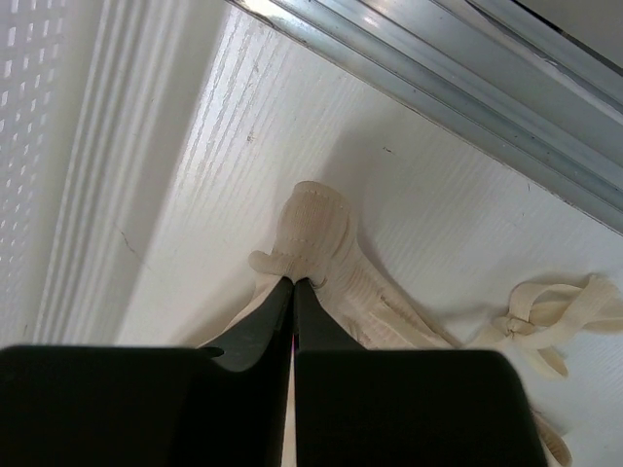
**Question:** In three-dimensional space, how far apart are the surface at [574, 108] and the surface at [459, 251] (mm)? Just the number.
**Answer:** 93

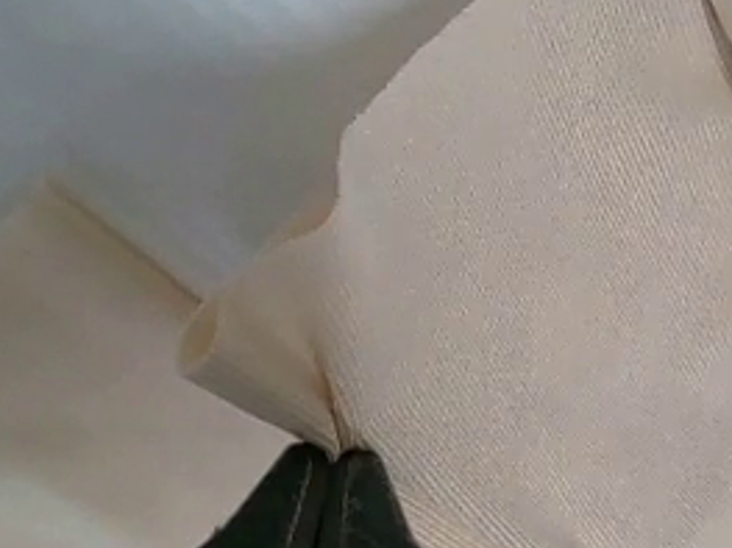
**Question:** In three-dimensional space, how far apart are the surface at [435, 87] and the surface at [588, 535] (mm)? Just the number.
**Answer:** 99

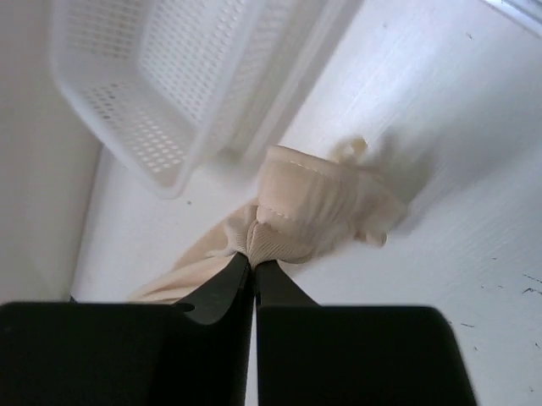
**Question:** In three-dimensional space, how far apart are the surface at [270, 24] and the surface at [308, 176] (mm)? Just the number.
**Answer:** 232

